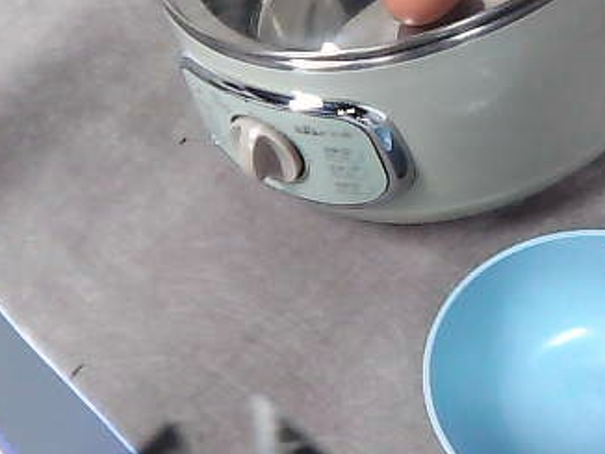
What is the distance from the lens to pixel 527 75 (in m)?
0.334

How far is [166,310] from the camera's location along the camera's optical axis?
18.02 inches

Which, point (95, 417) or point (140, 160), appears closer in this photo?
point (95, 417)

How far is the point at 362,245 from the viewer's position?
0.442 meters

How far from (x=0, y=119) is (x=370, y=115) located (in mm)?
342

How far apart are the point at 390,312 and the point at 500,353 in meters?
0.067

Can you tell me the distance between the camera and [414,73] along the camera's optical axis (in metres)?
0.324

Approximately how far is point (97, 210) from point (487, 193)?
9.58 inches

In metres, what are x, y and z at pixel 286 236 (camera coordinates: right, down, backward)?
(-0.009, 0.005, -0.460)

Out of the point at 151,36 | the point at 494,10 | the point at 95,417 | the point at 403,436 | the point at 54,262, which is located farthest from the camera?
the point at 151,36

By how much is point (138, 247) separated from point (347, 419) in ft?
0.557

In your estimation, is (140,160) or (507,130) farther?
(140,160)

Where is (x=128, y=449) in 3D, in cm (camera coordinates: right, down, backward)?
(-8.9, 11.5, -42.1)

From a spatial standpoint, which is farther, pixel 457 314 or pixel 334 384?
pixel 334 384

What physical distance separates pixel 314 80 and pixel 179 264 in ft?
0.571

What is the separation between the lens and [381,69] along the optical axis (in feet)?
1.060

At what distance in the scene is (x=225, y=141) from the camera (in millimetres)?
408

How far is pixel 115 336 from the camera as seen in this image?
458 millimetres

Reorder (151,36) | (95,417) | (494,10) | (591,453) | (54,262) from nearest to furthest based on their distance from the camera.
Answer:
(494,10), (591,453), (95,417), (54,262), (151,36)

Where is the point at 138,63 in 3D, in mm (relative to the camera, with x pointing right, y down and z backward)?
(-112, -111, -570)

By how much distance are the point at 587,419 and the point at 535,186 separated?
10.7 cm

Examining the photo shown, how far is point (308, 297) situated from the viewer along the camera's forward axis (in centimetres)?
43.6

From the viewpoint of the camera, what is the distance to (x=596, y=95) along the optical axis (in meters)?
0.363
